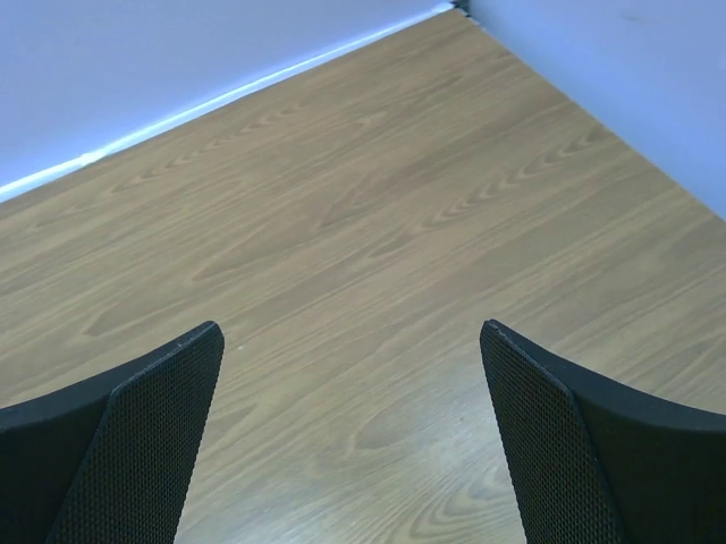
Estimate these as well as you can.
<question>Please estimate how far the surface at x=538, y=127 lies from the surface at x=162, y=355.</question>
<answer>Around 18.1 in, point to point.</answer>
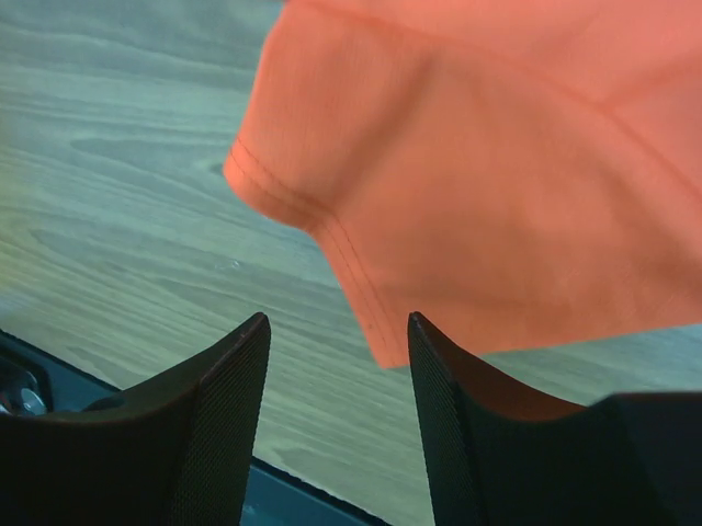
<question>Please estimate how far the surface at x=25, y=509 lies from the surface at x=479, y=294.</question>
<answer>Around 5.8 in, point to point.</answer>
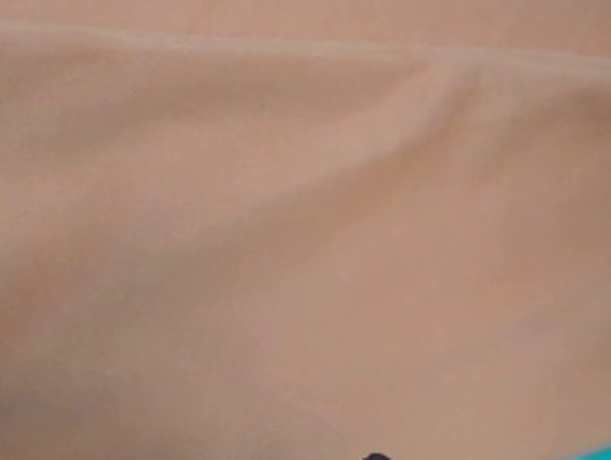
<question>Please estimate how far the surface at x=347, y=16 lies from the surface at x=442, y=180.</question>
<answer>Around 1.8 in, point to point.</answer>
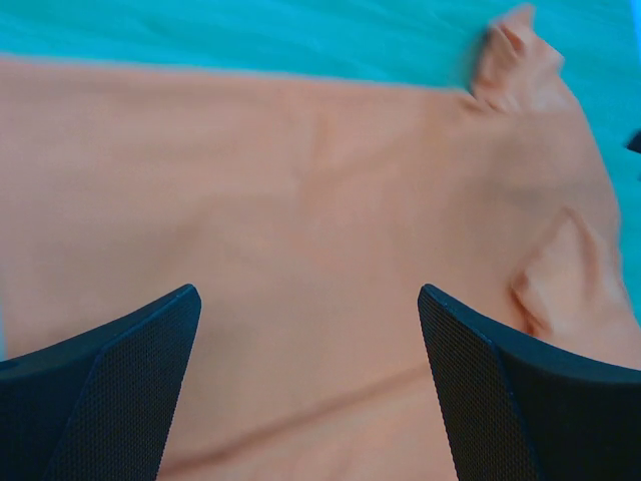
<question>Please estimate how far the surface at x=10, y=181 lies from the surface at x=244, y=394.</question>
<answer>Around 6.5 in, point to point.</answer>
